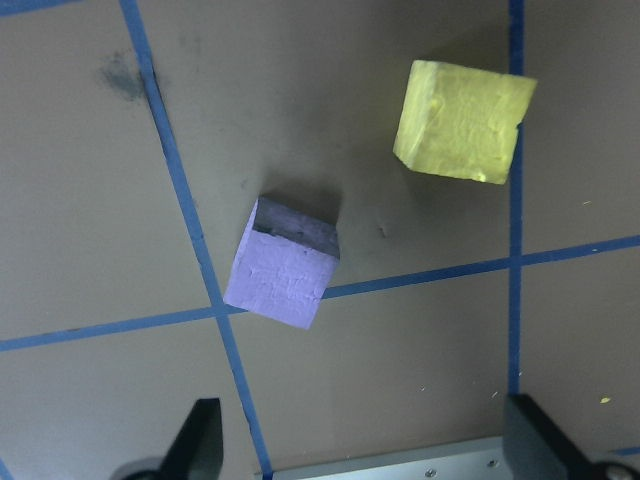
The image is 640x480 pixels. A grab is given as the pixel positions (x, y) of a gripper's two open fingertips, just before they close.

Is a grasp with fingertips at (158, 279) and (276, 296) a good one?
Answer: No

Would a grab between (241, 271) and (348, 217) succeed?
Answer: No

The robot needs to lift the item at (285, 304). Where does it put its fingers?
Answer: [[227, 240], [335, 278]]

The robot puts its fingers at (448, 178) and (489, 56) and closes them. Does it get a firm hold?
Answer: Yes

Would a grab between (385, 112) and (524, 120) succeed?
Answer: Yes

